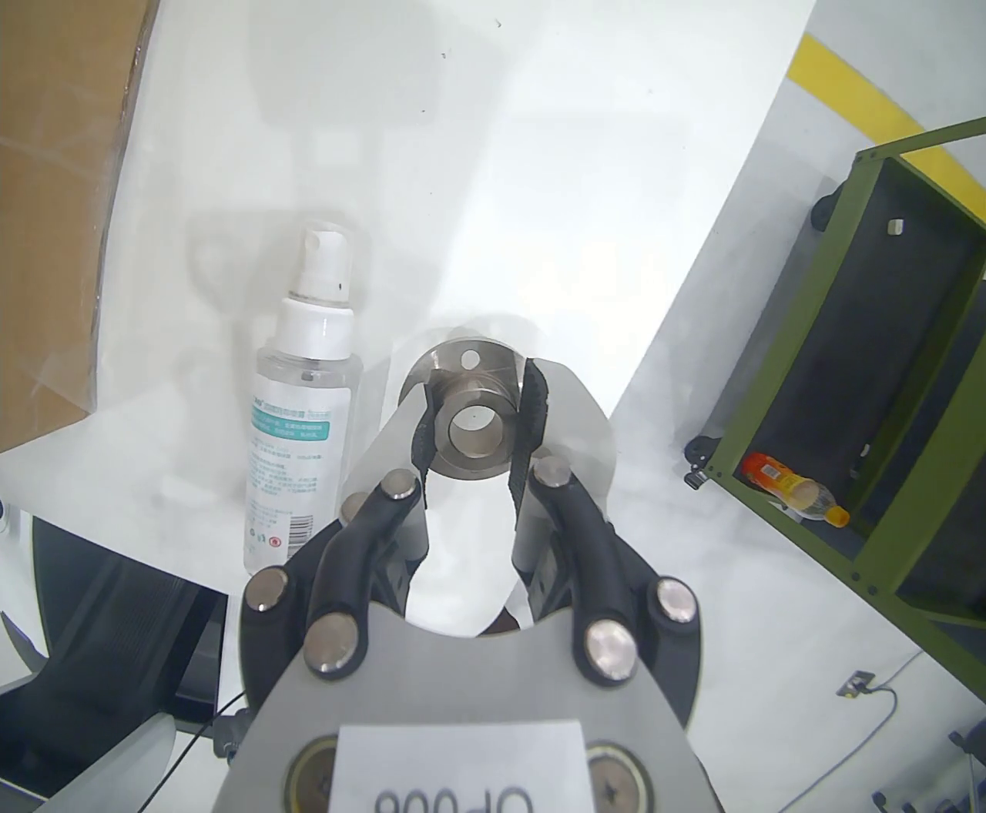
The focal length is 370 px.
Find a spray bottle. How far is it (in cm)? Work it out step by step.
Pixel: (295, 429)
Edge pixels: (254, 392), (349, 408)
Apparent size = sqrt((349 - 254)^2 + (408 - 392)^2) = 96 px
Real size: about 3.4 cm
Distance from the camera = focal length * real size / apparent size = 370 * 3.4 / 96 = 13.1 cm
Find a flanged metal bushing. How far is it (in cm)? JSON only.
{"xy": [462, 361], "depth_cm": 12.9}
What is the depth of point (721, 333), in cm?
74.6
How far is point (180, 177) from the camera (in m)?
0.140
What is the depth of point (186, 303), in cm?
15.4
